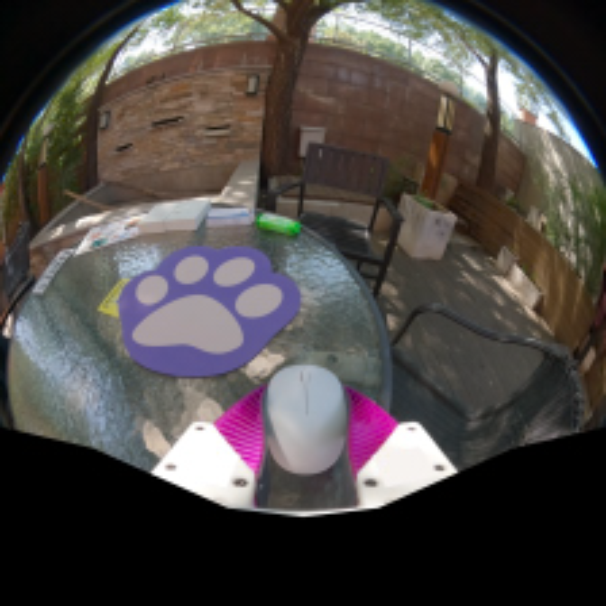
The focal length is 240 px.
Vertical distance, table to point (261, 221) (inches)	0.7
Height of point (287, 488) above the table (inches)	0.0
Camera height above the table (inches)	8.6
